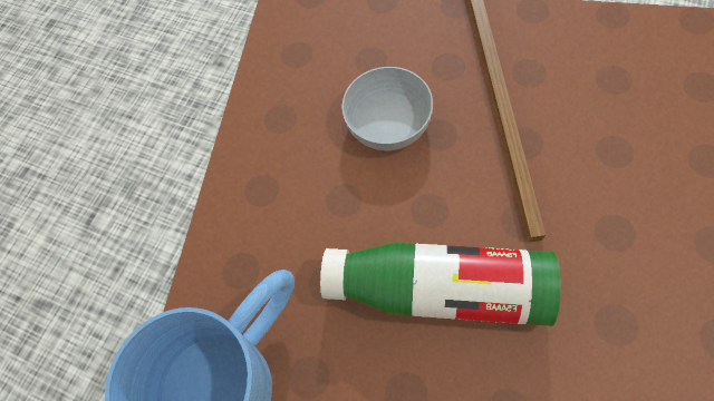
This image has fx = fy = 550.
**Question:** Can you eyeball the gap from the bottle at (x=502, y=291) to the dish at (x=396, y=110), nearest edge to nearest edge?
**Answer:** 2.7 inches

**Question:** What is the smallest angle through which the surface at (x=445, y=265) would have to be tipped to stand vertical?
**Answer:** 80°

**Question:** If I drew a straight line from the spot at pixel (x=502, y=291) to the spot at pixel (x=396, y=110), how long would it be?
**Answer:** 6.2 inches

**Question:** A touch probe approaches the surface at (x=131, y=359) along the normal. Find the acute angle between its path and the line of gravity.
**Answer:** 86°

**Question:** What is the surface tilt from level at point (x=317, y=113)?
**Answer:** 0°

